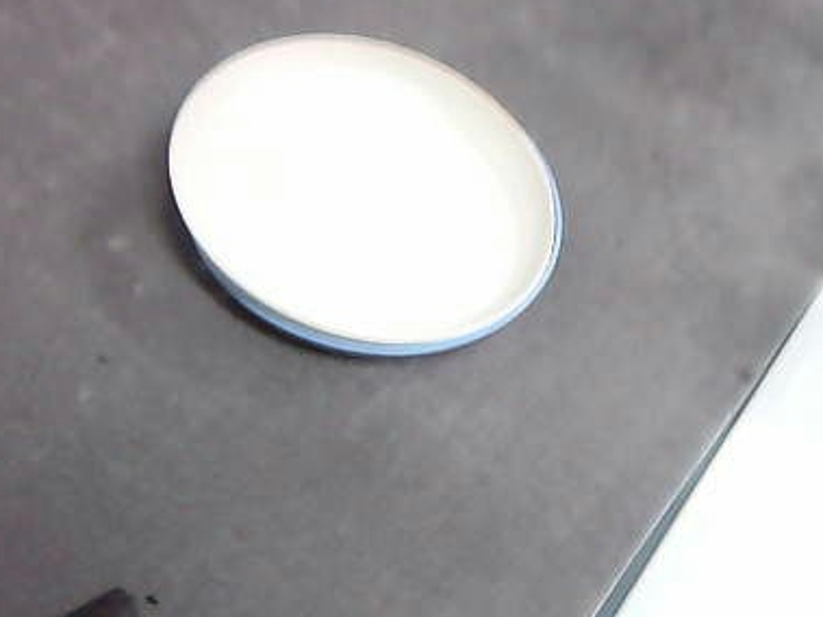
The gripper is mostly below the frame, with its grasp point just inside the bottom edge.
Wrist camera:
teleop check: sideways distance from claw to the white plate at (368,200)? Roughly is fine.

0.08 m left.

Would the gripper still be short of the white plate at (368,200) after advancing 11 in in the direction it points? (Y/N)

Y.

